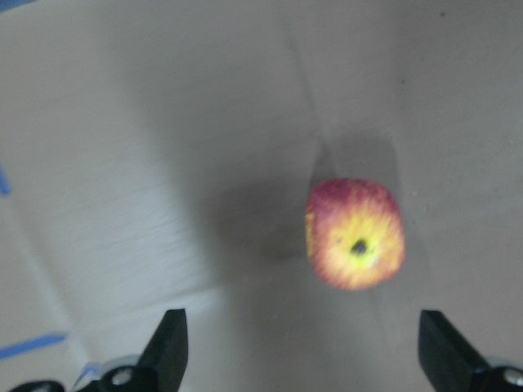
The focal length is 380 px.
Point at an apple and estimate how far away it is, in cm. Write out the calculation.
Pixel: (353, 220)
Edge pixels: (355, 179), (355, 290)
Size in pixels = 290 - 179 = 111 px
Actual size ~ 7.2 cm
Depth = focal length * actual size / size in pixels = 380 * 7.2 / 111 = 24.6 cm
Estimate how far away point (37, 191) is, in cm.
29.5
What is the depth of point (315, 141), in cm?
28.8
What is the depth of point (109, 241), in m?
0.302
